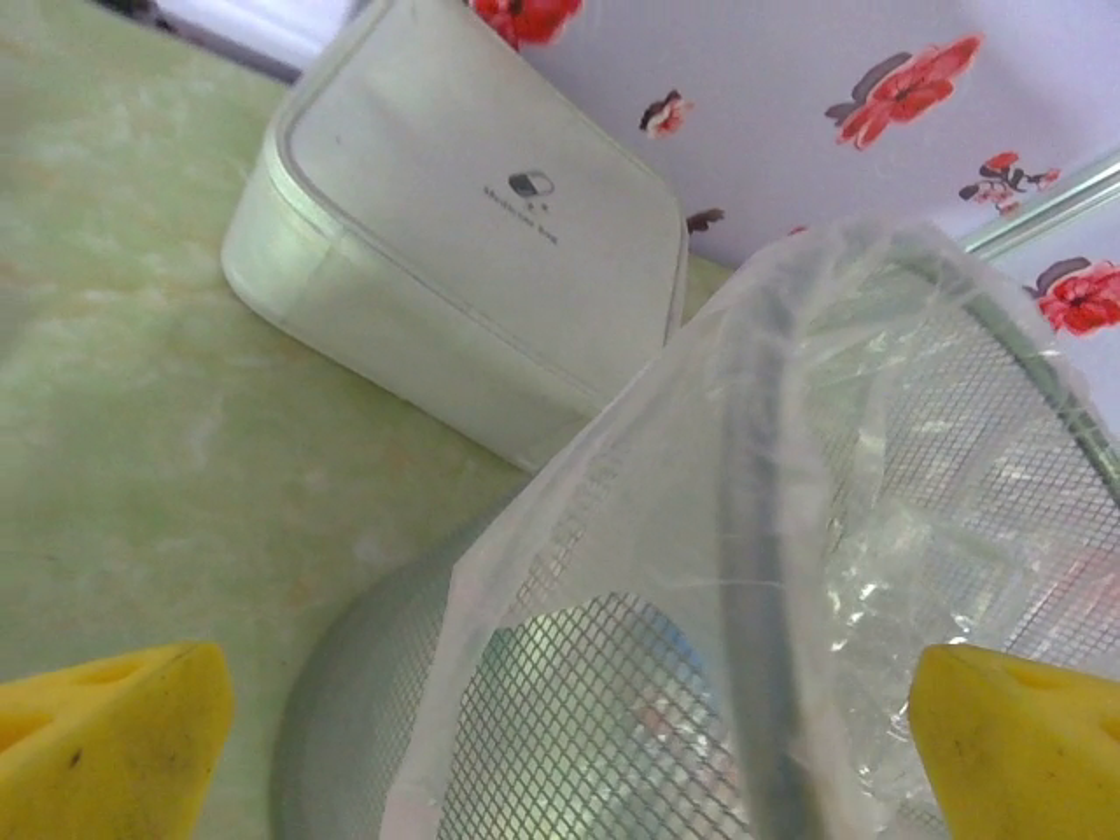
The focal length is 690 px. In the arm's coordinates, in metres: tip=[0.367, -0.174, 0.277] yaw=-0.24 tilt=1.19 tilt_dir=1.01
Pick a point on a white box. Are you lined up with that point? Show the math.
White box: at (441, 226)
Spot straight below the gripper: (168, 766)
Offset right in the image ≈ 0.037 m
Offset up in the image ≈ 0.247 m
Image right, in the arm's axes = (cos(yaw), sin(yaw)) = (cos(-0.24), sin(-0.24)) = (0.971, -0.238)
Image up, in the arm's axes = (-sin(yaw), cos(yaw)) = (0.238, 0.971)
Move = offset right × image right + offset up × image up = 0.037 × (0.971, -0.238) + 0.247 × (0.238, 0.971) = (0.095, 0.231) m
Target = tip + move = (0.367, -0.174) + (0.095, 0.231) = (0.462, 0.057) m
Length of the move = √(0.095² + 0.231²) = 0.250 m
Lined up (within 0.02 m)? 0.250 ≥ 0.02, so no
